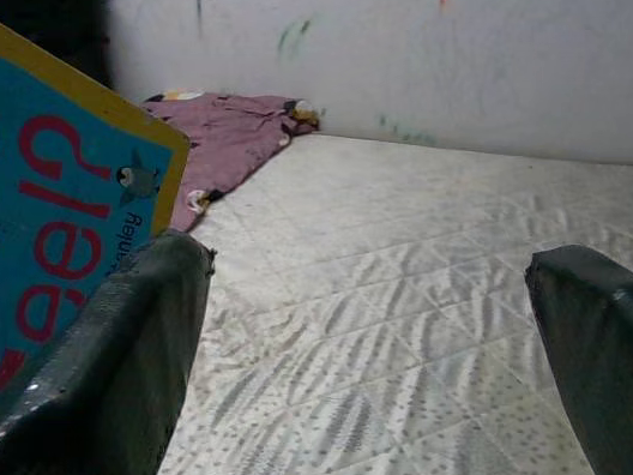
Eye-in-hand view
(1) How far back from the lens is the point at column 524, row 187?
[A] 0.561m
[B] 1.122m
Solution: B
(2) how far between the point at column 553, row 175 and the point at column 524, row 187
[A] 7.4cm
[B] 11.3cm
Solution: B
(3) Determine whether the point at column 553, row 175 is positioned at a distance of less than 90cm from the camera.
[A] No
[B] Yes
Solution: A
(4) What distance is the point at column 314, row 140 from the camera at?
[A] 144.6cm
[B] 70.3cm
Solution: A
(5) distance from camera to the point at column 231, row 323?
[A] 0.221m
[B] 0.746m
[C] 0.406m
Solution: B
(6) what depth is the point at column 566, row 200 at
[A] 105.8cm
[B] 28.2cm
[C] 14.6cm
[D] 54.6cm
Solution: A
